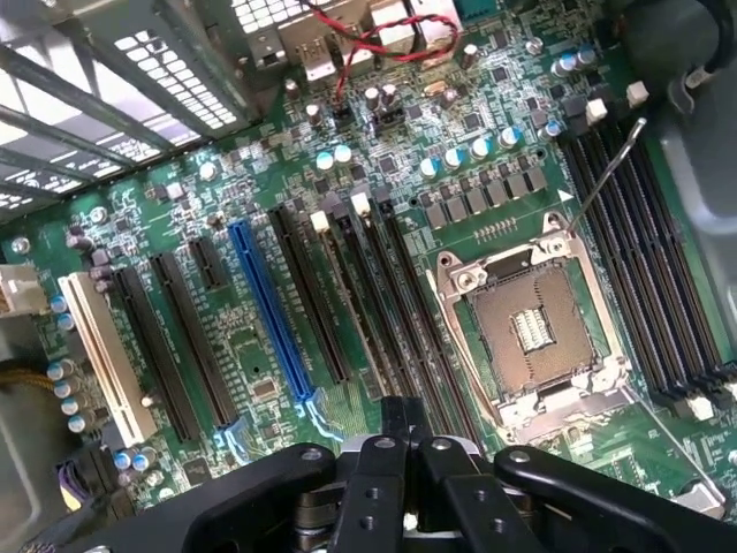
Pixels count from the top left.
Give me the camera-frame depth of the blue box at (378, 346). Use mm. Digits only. Blue box not visible.
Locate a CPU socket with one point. (536, 328)
